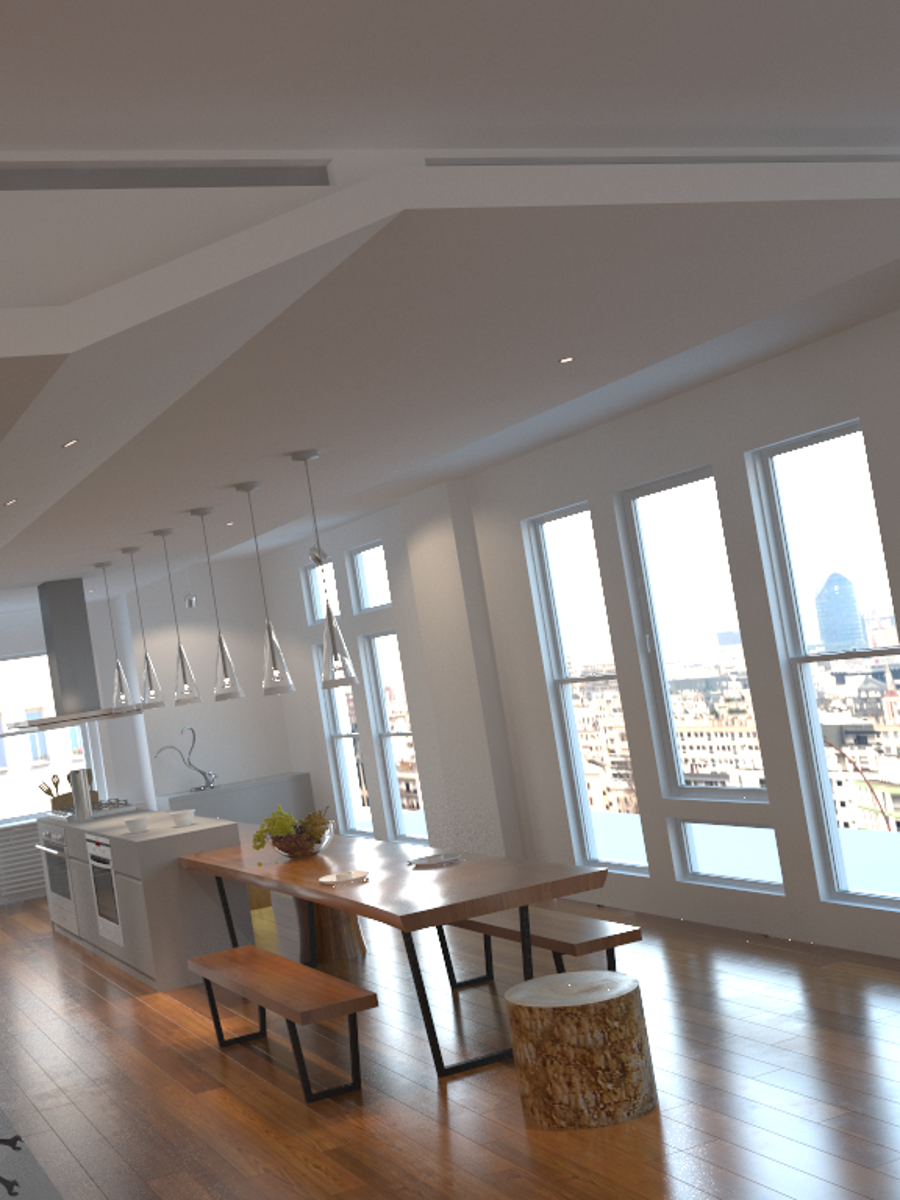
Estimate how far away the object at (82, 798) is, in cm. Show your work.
Endpoints: (78, 769), (86, 820)
Physical size ~ 35.5 cm
Apparent size = sqrt((86 - 78)**2 + (820 - 769)**2) = 52 px
Focal length ~ 1390 px
Depth = focal length * physical size / apparent size = 1390 * 35.5 / 52 = 948.9 cm
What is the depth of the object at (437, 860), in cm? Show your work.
Endpoints: (409, 864), (460, 856)
Physical size ~ 22.8 cm
Apparent size = sqrt((460 - 409)**2 + (864 - 856)**2) = 52 px
Depth = focal length * physical size / apparent size = 1390 * 22.8 / 52 = 609.5 cm
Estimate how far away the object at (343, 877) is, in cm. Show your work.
Endpoints: (318, 880), (368, 874)
Physical size ~ 21.9 cm
Apparent size = sqrt((368 - 318)**2 + (880 - 874)**2) = 50 px
Depth = focal length * physical size / apparent size = 1390 * 21.9 / 50 = 608.8 cm
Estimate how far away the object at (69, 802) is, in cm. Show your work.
Endpoints: (51, 803), (99, 799)
Physical size ~ 36.5 cm
Apparent size = sqrt((99 - 51)**2 + (803 - 799)**2) = 48 px
Depth = focal length * physical size / apparent size = 1390 * 36.5 / 48 = 1057.0 cm
